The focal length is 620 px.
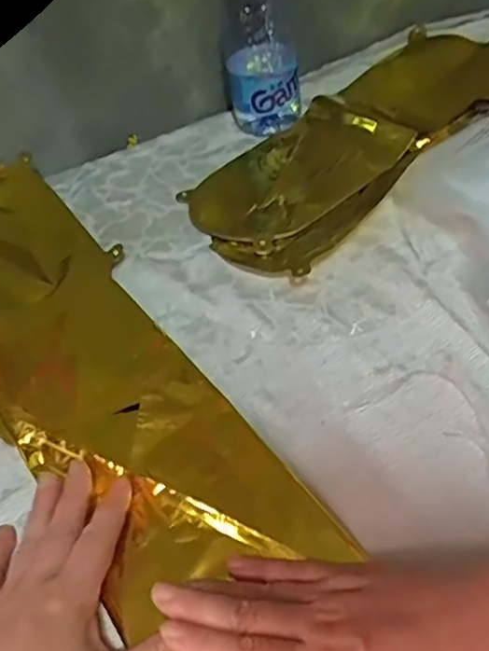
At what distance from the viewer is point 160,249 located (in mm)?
519

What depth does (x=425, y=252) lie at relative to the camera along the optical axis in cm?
48.1

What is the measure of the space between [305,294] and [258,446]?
0.138m

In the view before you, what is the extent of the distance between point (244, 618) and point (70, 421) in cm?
17.8

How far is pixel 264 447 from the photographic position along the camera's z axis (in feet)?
1.244

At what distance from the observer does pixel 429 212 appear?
49.9cm

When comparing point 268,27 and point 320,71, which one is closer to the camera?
point 268,27

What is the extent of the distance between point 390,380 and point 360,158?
251mm

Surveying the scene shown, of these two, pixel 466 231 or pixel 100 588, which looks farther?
pixel 466 231

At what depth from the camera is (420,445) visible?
14.42 inches

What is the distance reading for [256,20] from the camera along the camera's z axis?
0.561 m

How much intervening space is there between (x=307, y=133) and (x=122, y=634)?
476 mm

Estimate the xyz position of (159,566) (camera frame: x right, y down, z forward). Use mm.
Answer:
(-46, 130, 327)

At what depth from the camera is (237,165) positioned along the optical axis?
606 mm

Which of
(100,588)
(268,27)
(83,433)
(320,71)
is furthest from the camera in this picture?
(320,71)

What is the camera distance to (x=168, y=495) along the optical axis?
0.354m

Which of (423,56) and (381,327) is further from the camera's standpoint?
(423,56)

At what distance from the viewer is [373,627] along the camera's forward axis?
0.847 ft

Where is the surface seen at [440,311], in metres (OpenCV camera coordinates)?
(0.136, -0.009, 0.433)

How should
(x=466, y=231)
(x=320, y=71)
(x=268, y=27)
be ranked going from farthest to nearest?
(x=320, y=71) → (x=268, y=27) → (x=466, y=231)

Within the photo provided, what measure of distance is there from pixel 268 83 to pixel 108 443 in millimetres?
363

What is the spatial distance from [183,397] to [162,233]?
18.0 centimetres

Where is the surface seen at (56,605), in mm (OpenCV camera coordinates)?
(-90, 134, 290)
